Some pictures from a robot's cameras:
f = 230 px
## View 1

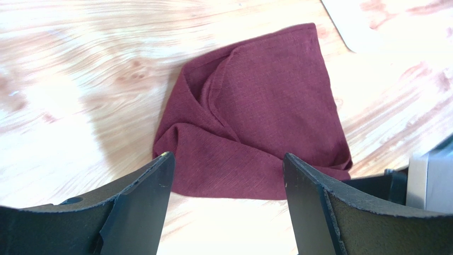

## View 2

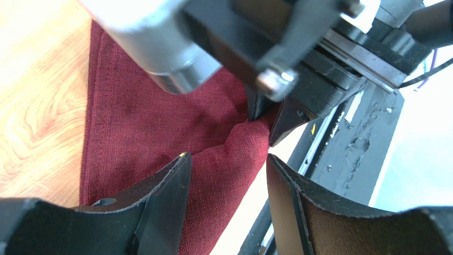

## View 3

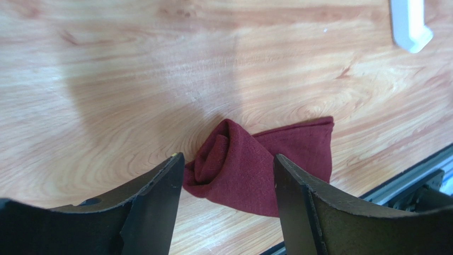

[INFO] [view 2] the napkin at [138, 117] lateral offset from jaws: 0.063 m left.
